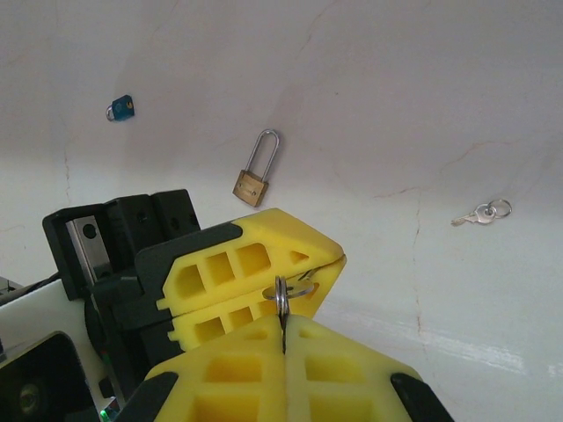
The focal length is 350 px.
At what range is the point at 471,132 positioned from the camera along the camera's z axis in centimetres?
25.2

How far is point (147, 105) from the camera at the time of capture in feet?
1.303

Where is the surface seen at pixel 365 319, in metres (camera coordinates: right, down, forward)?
(0.076, 0.096, 0.304)

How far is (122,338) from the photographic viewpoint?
0.127 m

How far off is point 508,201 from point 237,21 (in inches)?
11.20

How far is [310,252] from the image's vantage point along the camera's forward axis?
4.68 inches

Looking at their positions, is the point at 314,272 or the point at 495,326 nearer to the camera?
the point at 314,272

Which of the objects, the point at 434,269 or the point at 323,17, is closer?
the point at 434,269

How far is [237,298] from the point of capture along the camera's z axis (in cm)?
11.9

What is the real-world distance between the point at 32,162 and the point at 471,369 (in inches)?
24.09

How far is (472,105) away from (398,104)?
2.06 inches

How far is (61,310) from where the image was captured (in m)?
0.134

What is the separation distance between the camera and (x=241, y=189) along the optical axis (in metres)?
0.337

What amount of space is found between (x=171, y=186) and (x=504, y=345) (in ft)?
1.133

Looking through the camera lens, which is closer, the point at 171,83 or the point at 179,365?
the point at 179,365

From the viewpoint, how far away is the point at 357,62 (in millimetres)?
285

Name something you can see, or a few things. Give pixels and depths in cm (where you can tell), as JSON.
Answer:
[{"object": "worktop", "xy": [396, 105], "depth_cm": 27.4}, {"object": "key ring", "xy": [281, 298]}, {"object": "padlock", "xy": [251, 186], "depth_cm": 33.1}]

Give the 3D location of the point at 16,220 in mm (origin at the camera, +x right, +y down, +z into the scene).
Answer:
(-429, 15, 556)
